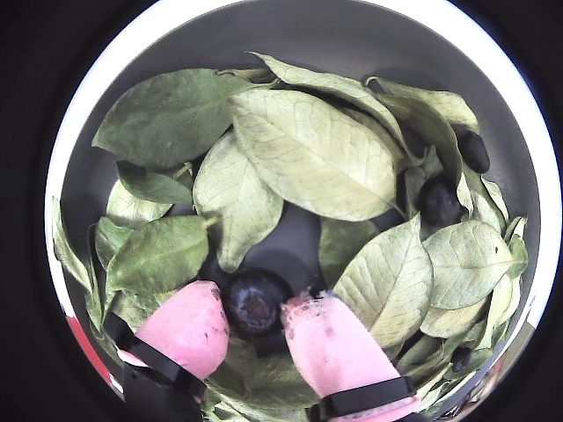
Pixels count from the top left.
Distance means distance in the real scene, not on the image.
1. What is the distance between the spot at pixel (222,116) and the spot at pixel (217,101), measured point to point?
0.5 centimetres
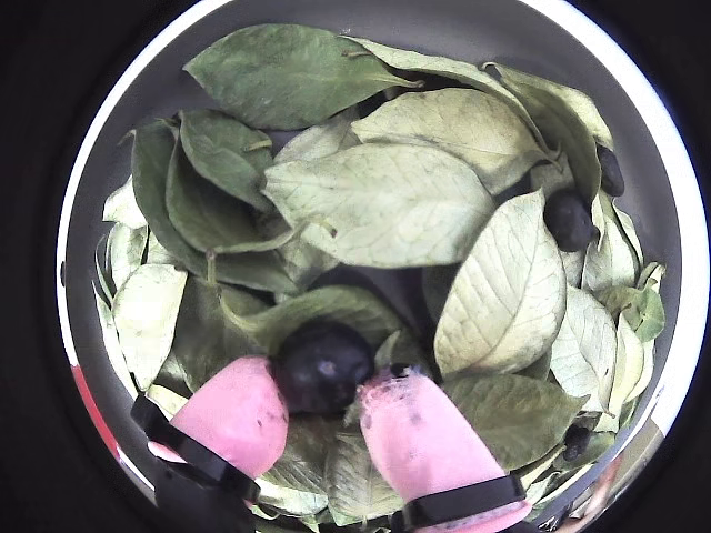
2. What is the distance between the spot at pixel (492,303) and the spot at pixel (509,172), measured point to point?
a) 1.0 centimetres b) 3.9 centimetres c) 2.0 centimetres
b
